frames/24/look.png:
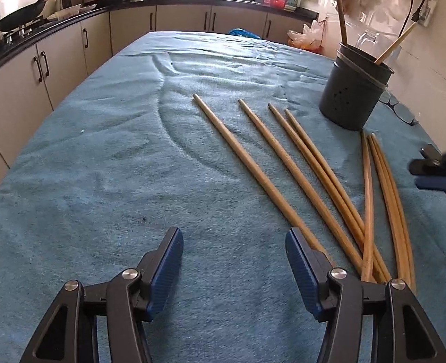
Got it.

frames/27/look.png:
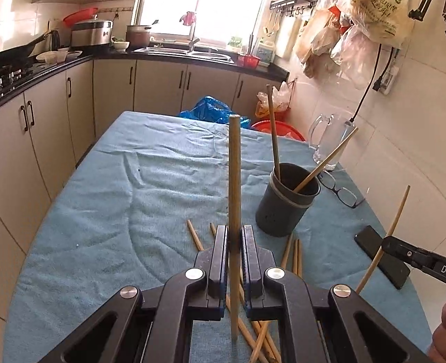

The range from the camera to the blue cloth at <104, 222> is 287 mm.
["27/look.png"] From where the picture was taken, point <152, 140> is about 490 mm away.
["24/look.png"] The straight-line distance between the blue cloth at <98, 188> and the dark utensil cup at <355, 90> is 284 mm.
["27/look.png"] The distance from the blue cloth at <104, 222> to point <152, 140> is 259 mm.
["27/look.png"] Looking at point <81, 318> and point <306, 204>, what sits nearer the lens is point <81, 318>.
